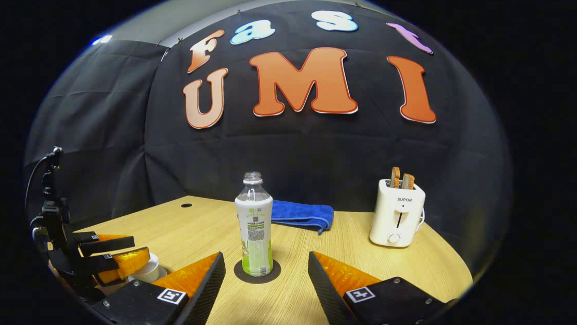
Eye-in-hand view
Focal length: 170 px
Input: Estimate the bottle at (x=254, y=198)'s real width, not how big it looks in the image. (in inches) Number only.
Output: 2
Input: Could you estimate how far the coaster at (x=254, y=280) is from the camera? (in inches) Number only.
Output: 10
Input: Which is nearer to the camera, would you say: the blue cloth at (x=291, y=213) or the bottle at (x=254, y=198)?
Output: bottle
